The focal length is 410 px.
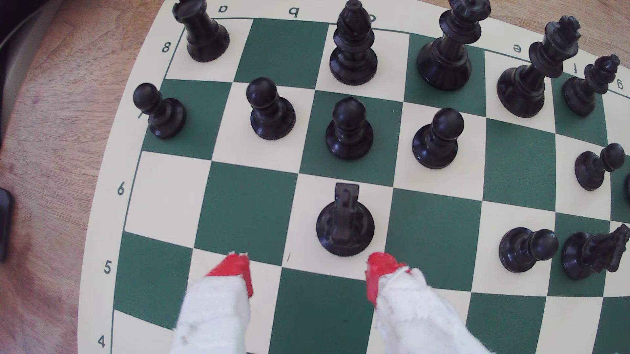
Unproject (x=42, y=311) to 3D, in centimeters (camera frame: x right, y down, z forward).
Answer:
(-15.6, 6.9, 15.0)

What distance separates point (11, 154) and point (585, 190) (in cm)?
32.5

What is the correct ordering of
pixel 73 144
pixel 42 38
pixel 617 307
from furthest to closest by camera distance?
pixel 42 38 > pixel 73 144 > pixel 617 307

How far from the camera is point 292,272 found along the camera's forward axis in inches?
5.98

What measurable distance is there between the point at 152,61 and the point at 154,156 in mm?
53

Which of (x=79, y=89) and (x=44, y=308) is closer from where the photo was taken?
(x=44, y=308)

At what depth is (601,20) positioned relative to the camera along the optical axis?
179 millimetres

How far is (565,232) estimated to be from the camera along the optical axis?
0.493 feet

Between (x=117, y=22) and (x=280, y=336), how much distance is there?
19.4 cm

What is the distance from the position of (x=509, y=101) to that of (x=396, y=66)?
53mm

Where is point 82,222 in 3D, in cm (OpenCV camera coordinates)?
(-12.1, 1.8, 16.1)

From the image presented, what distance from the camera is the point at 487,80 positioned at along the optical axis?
0.168m

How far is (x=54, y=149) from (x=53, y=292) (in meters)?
0.079

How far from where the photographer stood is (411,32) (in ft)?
0.572

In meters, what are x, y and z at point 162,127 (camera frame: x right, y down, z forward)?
(-0.074, -0.026, 0.163)

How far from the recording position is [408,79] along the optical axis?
0.169 meters

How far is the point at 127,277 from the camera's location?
0.153 m

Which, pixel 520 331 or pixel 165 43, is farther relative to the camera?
pixel 165 43

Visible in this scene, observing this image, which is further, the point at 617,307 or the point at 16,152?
the point at 16,152

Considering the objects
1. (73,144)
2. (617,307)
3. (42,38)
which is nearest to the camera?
(617,307)

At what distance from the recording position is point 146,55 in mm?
179

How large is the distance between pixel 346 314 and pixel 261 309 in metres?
0.033

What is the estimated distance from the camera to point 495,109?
164 millimetres
